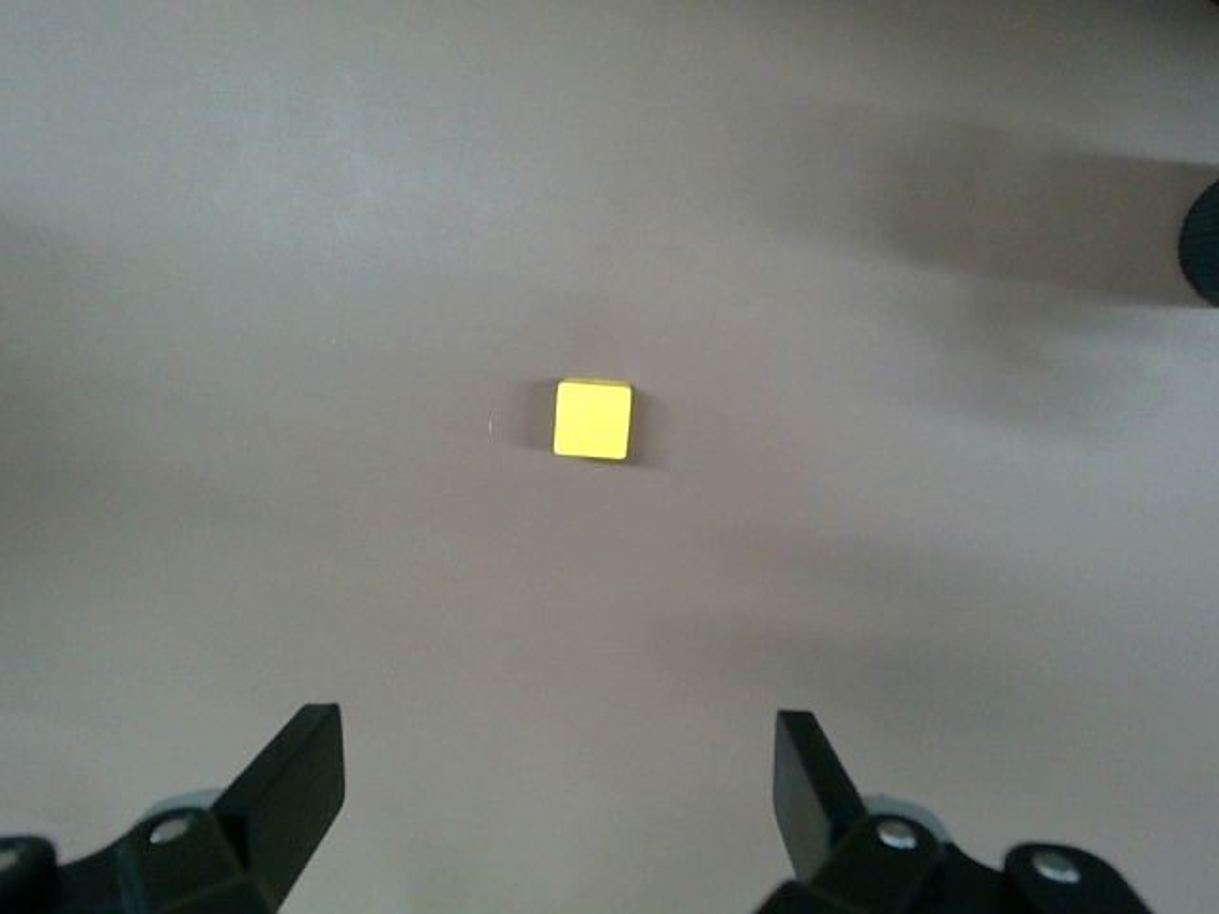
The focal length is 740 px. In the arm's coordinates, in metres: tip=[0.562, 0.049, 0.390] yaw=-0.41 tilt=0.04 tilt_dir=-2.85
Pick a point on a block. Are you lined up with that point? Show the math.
Block: at (593, 421)
Spot straight below the gripper: (612, 463)
Offset right in the picture ≈ -0.011 m
Offset up in the picture ≈ 0.036 m
Picture right, in the arm's axes = (cos(yaw), sin(yaw)) = (cos(-0.41), sin(-0.41)) = (0.917, -0.399)
Picture up, in the arm's axes = (-sin(yaw), cos(yaw)) = (0.399, 0.917)
Move = offset right × picture right + offset up × picture up = -0.011 × (0.917, -0.399) + 0.036 × (0.399, 0.917) = (0.004, 0.037) m
Goal = tip + move = (0.562, 0.049) + (0.004, 0.037) = (0.566, 0.086) m
Distance to move = √(0.004² + 0.037²) = 0.037 m
Lined up (within 0.02 m)? 0.037 ≥ 0.02, so no
